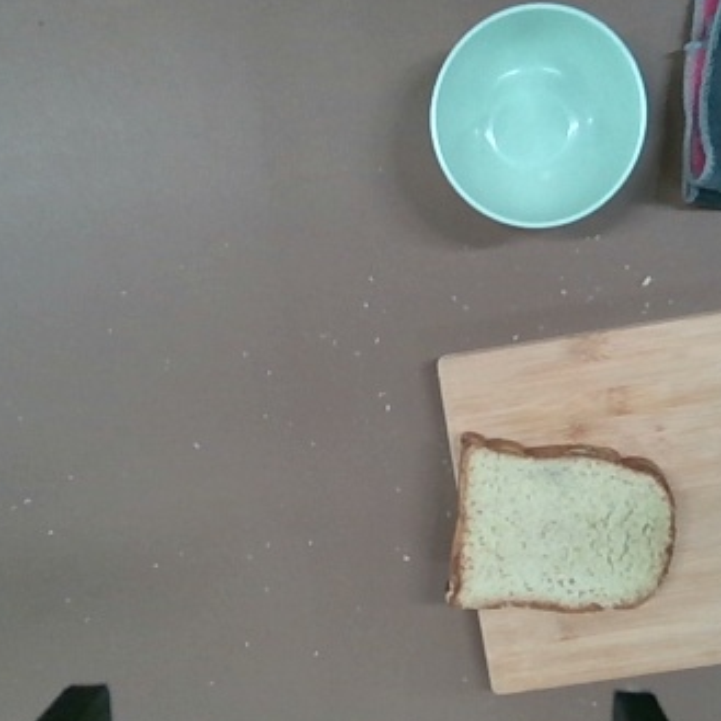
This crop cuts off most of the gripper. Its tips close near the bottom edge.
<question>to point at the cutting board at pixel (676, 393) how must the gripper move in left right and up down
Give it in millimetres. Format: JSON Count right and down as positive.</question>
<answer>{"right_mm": 174, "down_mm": -22}</answer>
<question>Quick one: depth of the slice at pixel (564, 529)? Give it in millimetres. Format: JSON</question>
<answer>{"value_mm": 545}</answer>
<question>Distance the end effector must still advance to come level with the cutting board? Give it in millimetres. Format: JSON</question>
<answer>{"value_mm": 381}</answer>
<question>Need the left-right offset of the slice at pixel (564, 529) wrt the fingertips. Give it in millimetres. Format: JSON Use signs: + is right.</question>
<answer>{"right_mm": 103}</answer>
